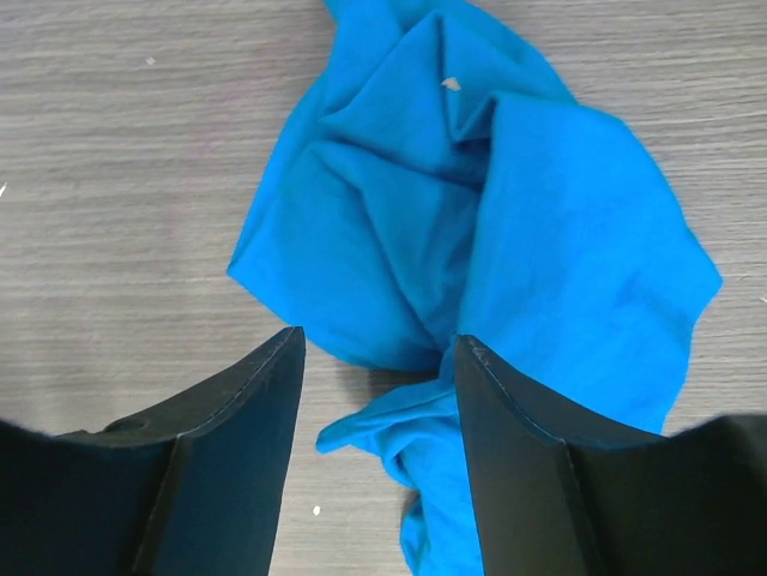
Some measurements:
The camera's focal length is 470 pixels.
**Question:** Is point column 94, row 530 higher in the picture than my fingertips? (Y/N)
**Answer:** N.

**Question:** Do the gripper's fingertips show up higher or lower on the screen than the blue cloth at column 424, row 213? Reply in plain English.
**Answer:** The gripper's fingertips are lower in the camera image.

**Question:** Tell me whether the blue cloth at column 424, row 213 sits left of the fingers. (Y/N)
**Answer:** N.

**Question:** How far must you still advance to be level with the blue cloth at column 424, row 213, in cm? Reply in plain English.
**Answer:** Ignoring sideways offset, the blue cloth at column 424, row 213 is ahead of the fingertips along the gripper's pointing direction by 5.9 cm.

